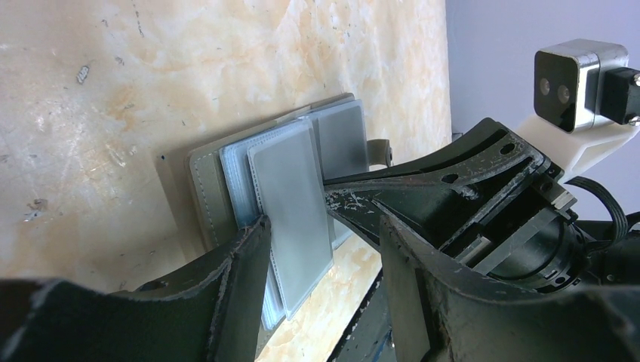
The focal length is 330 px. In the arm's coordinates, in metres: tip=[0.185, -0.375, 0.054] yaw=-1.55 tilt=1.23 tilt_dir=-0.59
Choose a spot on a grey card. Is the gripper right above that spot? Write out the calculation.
Grey card: pixel (290, 204)
Spot straight below the gripper: (257, 218)
Offset right in the picture ~ 0.009 m
Offset up in the picture ~ 0.007 m
Picture right, in the arm's axes = (cos(yaw), sin(yaw)) = (cos(-1.55), sin(-1.55)) = (0.021, -1.000)
Picture up, in the arm's axes = (-sin(yaw), cos(yaw)) = (1.000, 0.021)
Move = offset right * picture right + offset up * picture up = 0.009 * (0.021, -1.000) + 0.007 * (1.000, 0.021) = (0.007, -0.009) m
New position = tip + move = (0.185, -0.375) + (0.007, -0.009) = (0.192, -0.384) m
Length of the move = sqrt(0.007**2 + (-0.009)**2) = 0.011 m
Lined up (within 0.02 m)? 0.011 < 0.02, so yes
